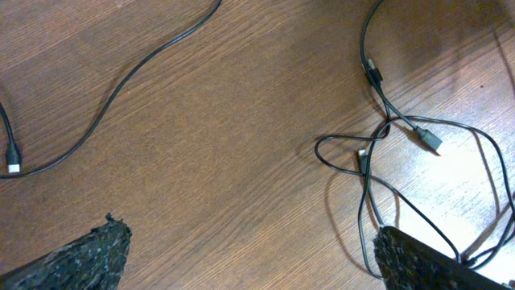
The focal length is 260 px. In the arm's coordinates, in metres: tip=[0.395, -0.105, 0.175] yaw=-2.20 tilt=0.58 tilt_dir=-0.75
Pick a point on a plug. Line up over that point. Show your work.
Plug: pixel (13, 156)
Spot straight below the gripper: (242, 197)
Offset right in the image ≈ -0.225 m
Offset up in the image ≈ 0.038 m
Image right, in the arm's axes = (cos(yaw), sin(yaw)) = (cos(-2.20), sin(-2.20)) = (-0.589, -0.808)
Image up, in the arm's axes = (-sin(yaw), cos(yaw)) = (0.808, -0.589)
Move = offset right * image right + offset up * image up = -0.225 * (-0.589, -0.808) + 0.038 * (0.808, -0.589) = (0.163, 0.159) m
Goal = tip + move = (0.395, -0.105) + (0.163, 0.159) = (0.558, 0.054) m
Distance to move = sqrt(0.163^2 + 0.159^2) = 0.228 m
Lined up to begin with (within 0.02 m)? 0.228 >= 0.02, so no
